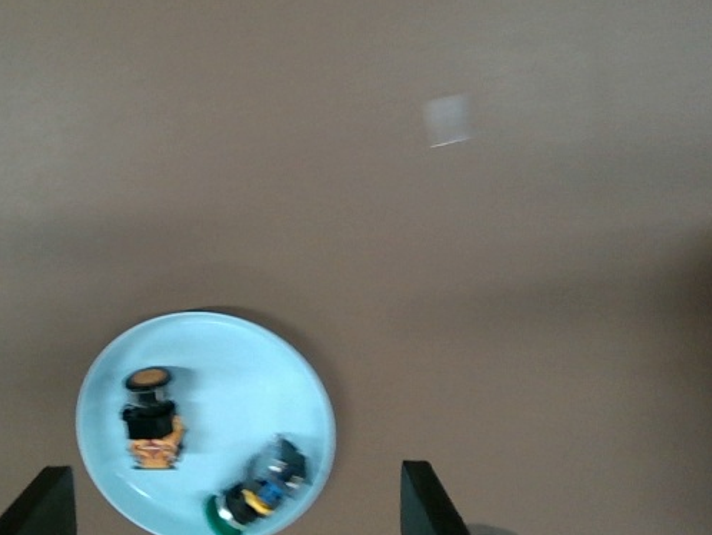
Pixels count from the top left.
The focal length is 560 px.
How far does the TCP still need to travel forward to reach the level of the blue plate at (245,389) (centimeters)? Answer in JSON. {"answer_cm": 23.7}
